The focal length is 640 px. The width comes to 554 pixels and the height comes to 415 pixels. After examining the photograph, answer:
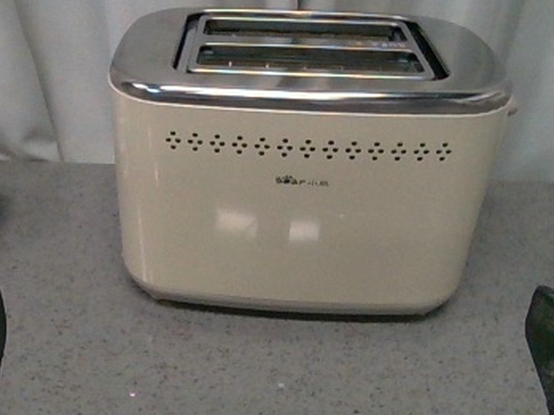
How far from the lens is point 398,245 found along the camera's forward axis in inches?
16.92

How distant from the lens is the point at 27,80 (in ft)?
1.921

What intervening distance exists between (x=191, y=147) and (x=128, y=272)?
0.162 metres

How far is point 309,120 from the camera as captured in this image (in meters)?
0.372

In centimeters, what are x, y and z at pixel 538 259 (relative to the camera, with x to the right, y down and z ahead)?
(21.4, 4.2, 55.4)

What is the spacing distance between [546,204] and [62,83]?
0.481 meters

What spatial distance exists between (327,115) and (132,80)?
0.115 metres

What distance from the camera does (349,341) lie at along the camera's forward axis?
45.8 cm

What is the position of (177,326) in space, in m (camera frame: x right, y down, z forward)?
(-0.072, 0.085, 0.456)

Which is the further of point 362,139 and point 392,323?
point 392,323

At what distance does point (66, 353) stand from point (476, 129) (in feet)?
0.989

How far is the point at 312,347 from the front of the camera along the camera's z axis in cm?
45.1

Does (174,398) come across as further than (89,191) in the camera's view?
No

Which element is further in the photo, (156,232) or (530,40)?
(530,40)

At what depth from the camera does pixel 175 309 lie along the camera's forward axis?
469mm

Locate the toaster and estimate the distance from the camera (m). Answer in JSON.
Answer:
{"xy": [311, 170], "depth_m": 0.392}

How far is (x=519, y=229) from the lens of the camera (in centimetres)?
58.7

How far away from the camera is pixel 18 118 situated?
0.596 meters
